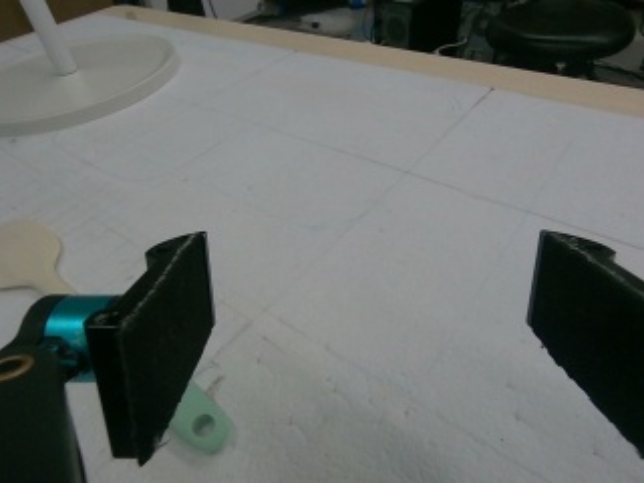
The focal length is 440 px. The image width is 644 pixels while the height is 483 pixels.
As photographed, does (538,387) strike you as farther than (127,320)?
Yes

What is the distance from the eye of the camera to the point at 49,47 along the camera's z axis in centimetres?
40.3

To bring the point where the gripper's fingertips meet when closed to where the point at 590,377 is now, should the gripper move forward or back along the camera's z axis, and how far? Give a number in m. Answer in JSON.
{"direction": "back", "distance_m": 0.029}

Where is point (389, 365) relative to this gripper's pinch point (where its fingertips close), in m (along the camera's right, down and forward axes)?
(0.017, 0.039, 0.057)

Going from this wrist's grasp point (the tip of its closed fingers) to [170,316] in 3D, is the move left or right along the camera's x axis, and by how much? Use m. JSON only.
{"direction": "left", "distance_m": 0.038}

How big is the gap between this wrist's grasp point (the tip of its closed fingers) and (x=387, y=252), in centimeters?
10.6

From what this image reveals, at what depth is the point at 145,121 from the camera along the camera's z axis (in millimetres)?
352

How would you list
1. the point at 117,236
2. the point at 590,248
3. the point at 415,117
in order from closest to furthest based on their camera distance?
the point at 590,248 → the point at 117,236 → the point at 415,117

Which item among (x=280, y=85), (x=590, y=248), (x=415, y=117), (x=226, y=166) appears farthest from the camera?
(x=280, y=85)

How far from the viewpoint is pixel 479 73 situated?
1.176 feet

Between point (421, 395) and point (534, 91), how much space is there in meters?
0.271

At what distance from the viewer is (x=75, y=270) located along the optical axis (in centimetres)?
22.6

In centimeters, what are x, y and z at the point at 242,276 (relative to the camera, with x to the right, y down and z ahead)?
(-3.8, 1.7, 21.2)

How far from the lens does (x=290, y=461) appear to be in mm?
145

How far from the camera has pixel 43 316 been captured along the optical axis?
7.7 centimetres

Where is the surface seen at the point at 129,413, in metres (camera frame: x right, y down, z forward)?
(-0.030, 0.026, 0.067)

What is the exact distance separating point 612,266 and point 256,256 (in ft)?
0.547

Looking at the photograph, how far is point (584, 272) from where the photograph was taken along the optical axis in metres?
0.084

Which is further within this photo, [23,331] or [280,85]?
[280,85]

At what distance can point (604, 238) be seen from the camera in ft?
0.679

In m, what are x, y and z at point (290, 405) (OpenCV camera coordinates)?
(-0.011, 0.060, 0.160)

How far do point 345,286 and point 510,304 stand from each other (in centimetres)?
7.1

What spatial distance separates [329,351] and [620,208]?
0.546 feet

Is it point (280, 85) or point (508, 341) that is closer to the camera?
point (508, 341)

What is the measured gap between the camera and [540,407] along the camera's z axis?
0.489 feet

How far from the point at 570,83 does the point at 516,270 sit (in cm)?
21.6

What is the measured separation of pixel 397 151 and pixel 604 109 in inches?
5.91
